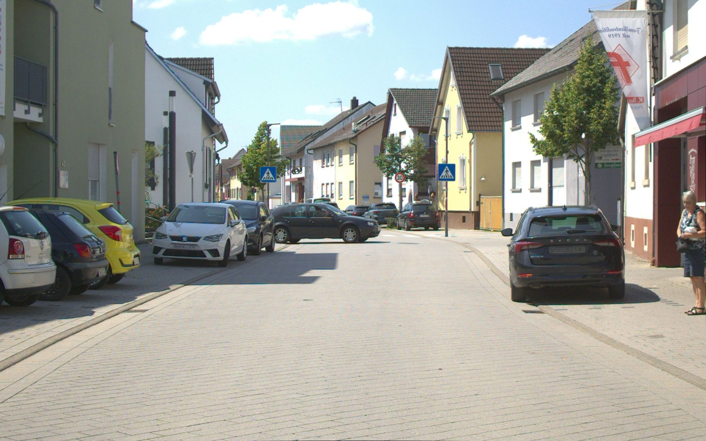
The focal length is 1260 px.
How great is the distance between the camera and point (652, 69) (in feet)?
92.1

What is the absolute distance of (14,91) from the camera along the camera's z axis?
26.2 m

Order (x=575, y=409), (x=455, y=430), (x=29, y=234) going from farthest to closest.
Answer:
1. (x=29, y=234)
2. (x=575, y=409)
3. (x=455, y=430)

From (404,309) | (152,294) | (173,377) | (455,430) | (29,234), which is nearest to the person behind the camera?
(455,430)

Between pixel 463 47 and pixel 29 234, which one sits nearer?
pixel 29 234

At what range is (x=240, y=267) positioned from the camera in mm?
28694

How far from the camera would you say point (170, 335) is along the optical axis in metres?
14.1

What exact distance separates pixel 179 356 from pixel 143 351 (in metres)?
0.51

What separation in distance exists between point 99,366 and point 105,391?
163 centimetres

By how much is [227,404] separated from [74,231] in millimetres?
10339

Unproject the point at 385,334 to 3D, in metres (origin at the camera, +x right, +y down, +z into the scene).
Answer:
(0.39, 1.31, 14.12)

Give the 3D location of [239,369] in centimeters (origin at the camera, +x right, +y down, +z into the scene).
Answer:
(-98, 134, 1110)

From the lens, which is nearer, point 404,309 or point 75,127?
point 404,309

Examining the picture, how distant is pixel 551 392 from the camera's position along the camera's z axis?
984 cm

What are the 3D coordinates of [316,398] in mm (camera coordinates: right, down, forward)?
(-256, 1347, 9341)

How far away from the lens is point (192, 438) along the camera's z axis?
789 cm

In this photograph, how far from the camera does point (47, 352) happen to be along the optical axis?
12.8 m

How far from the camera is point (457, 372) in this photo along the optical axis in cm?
1097

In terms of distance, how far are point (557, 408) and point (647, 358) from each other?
3.61 metres

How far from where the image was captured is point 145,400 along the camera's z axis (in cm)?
945

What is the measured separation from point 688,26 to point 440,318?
13148 mm

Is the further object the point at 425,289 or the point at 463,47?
the point at 463,47

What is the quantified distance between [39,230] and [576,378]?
908 centimetres
